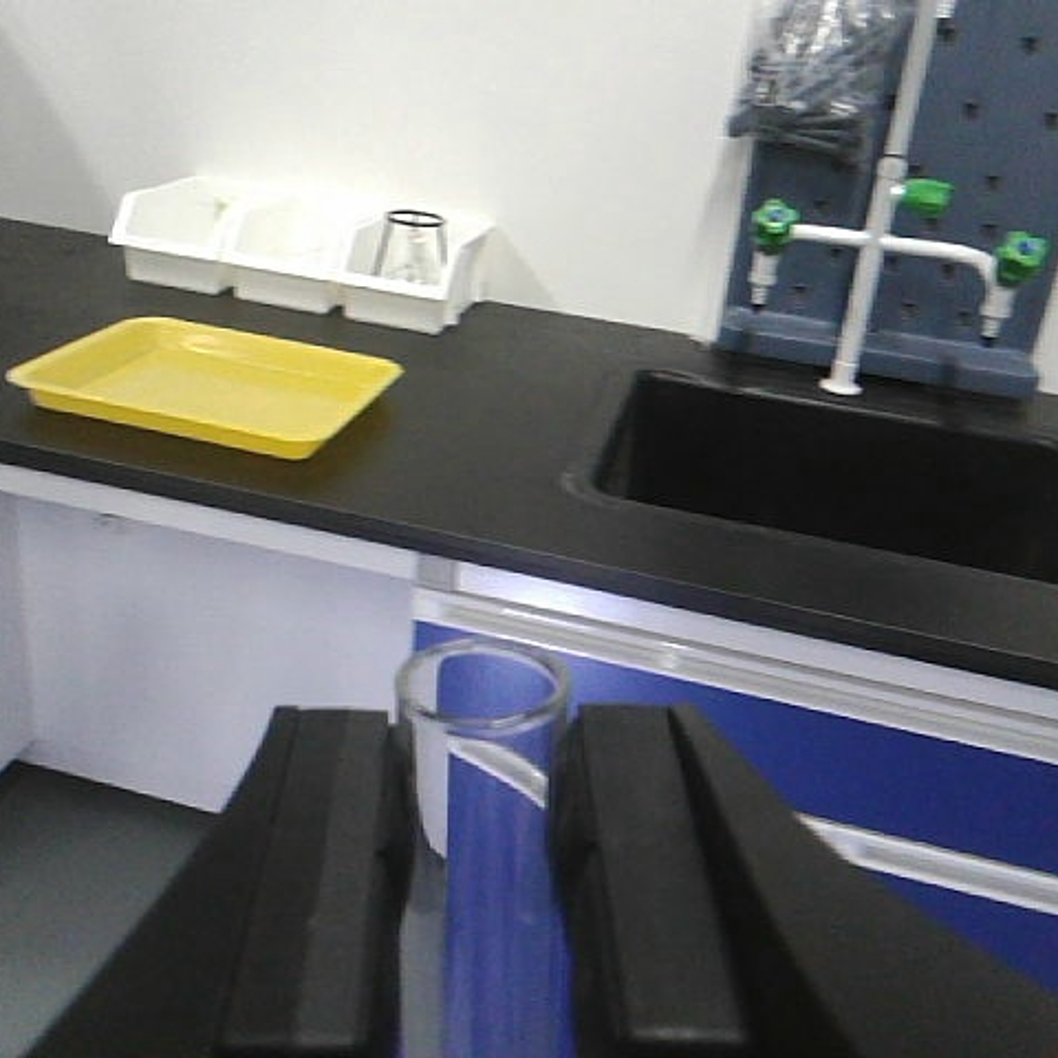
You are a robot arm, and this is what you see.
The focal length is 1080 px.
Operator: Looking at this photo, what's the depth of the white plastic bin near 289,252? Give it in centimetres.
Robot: 161.2 centimetres
